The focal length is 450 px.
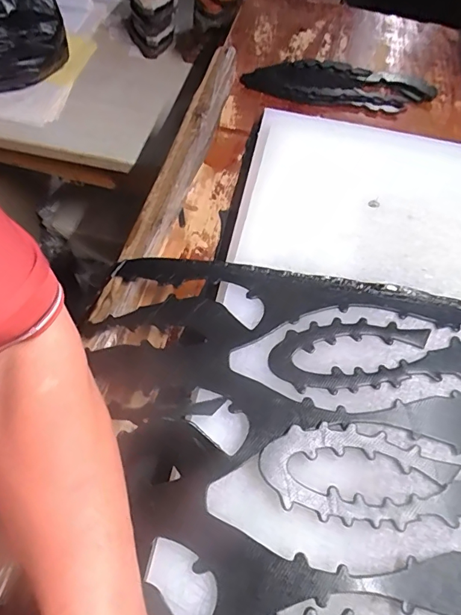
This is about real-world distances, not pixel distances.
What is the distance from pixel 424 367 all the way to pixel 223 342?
0.597 ft

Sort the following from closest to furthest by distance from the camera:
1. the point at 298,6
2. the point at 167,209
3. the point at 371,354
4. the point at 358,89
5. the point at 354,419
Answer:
1. the point at 354,419
2. the point at 371,354
3. the point at 167,209
4. the point at 358,89
5. the point at 298,6

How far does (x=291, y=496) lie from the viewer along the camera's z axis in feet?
1.089

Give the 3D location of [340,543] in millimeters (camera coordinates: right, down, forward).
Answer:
(79, 168, 323)

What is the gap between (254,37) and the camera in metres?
0.834

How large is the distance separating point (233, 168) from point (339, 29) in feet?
1.539

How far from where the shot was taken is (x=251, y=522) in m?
0.332

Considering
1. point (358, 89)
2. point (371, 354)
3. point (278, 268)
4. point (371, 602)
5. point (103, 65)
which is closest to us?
point (371, 602)

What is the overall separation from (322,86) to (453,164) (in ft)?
0.847

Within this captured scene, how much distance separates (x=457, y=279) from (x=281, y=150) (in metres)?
0.274

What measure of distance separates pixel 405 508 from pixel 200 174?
460 millimetres

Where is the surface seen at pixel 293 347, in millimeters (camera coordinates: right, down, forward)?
(57, 36, 412)

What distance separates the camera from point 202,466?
1.120ft

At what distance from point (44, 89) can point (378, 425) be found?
0.994 m

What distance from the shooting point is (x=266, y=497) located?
34.1cm

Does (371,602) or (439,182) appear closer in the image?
(371,602)

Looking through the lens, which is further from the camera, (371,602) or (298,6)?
(298,6)

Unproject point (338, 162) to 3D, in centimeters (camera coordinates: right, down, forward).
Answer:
(14.1, -18.9, 59.0)

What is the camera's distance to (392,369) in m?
0.404

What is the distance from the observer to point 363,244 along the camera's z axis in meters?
0.495

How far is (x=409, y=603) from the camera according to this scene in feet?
0.976

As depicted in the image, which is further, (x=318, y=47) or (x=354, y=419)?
(x=318, y=47)

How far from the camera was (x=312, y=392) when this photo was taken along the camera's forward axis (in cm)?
38.7
